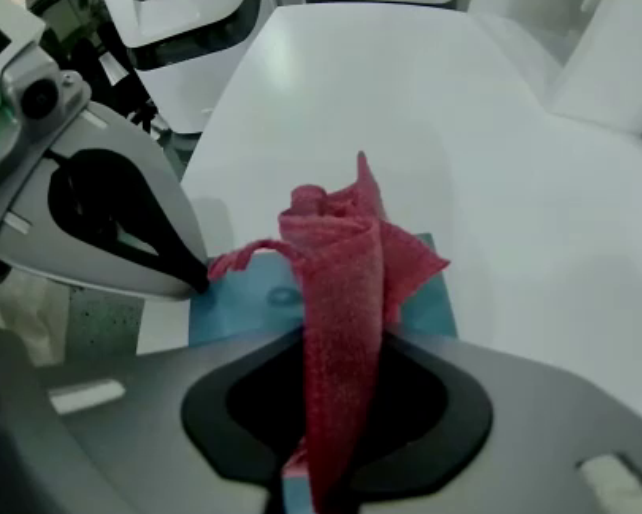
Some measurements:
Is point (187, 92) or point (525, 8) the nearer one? point (525, 8)
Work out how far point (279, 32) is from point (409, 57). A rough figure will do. around 0.19 m
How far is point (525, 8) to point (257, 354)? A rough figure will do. around 0.57 m
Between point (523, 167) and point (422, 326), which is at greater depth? point (523, 167)
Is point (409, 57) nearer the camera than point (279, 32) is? yep
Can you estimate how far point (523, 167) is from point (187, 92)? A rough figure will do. around 1.06 m
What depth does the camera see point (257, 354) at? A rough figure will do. around 0.07 m
